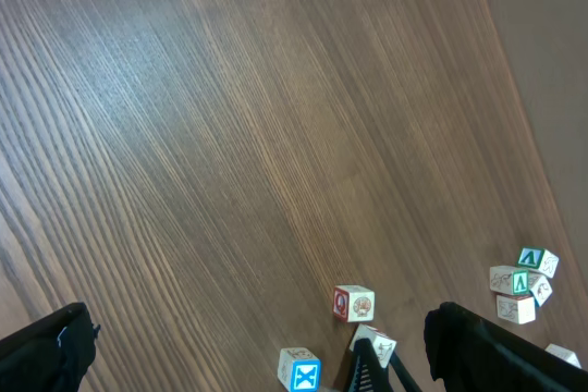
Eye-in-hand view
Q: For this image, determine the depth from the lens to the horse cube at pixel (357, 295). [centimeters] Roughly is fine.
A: Looks like 35 centimeters.
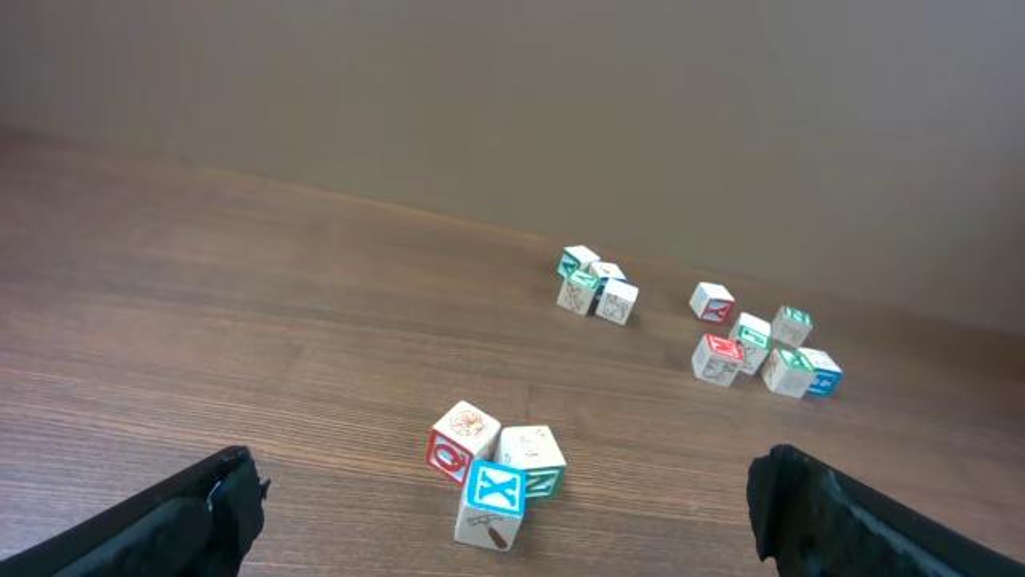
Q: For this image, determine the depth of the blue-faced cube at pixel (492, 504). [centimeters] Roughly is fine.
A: Looks like 26 centimeters.
